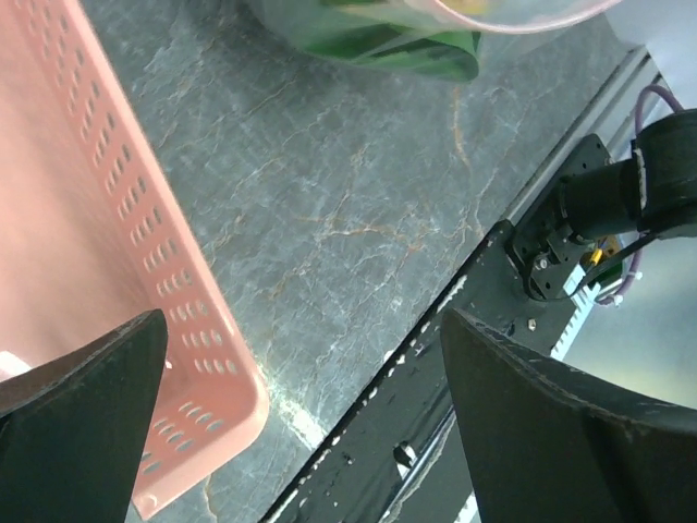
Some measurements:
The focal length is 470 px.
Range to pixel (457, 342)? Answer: I'd say 0.135 m.
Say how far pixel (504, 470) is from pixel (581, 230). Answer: roughly 0.387 m
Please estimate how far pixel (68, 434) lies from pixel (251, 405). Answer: Around 0.117 m.
